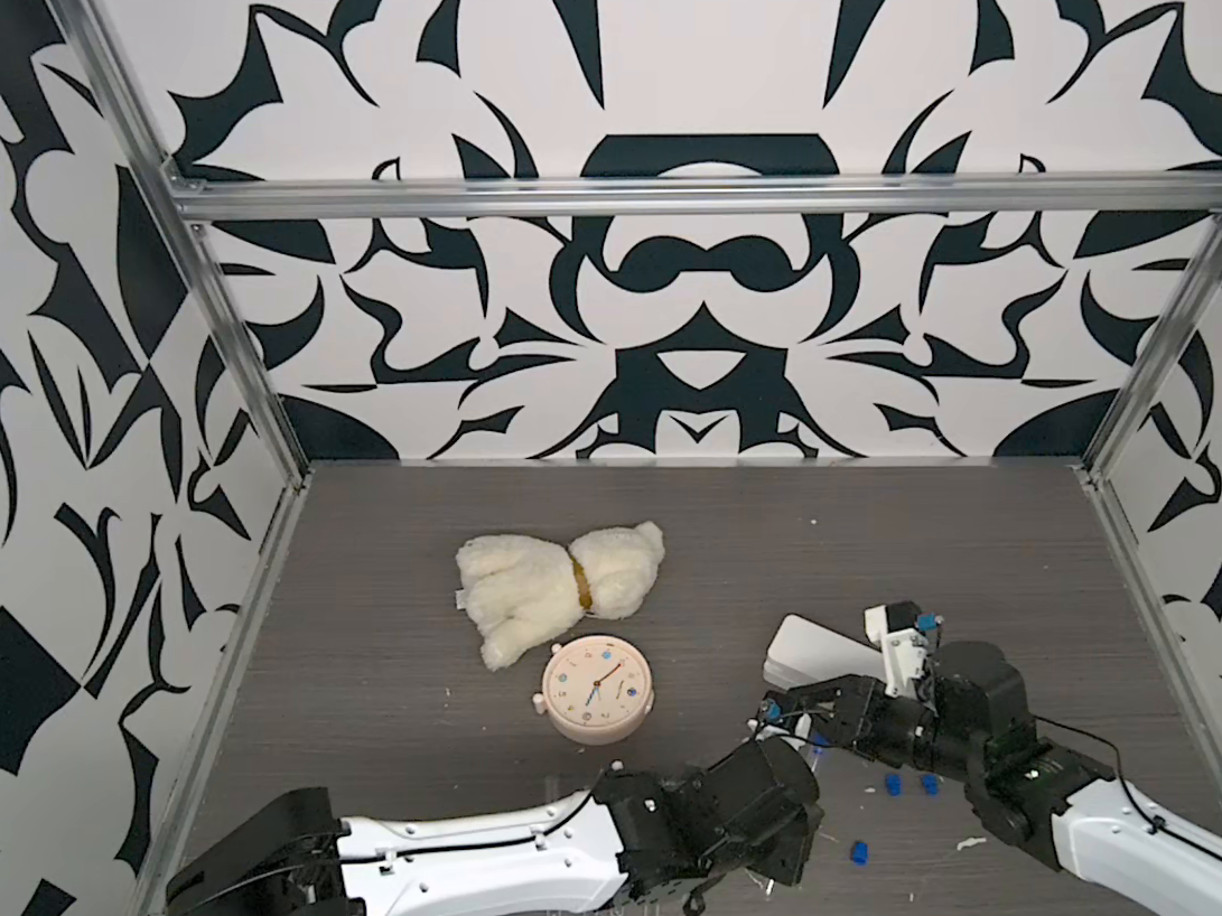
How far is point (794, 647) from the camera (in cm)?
98.7
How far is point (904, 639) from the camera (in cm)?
77.9
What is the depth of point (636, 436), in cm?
124.8
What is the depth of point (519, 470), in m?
1.25
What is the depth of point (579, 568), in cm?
100.5
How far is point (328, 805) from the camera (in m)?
0.46
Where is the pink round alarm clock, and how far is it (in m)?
(597, 688), 0.967 m
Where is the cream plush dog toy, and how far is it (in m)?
(518, 591), 0.964 m
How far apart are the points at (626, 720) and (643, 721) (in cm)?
3.8
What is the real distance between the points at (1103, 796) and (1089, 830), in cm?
3.3
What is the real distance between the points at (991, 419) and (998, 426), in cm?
1.8
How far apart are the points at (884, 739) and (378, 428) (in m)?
0.85
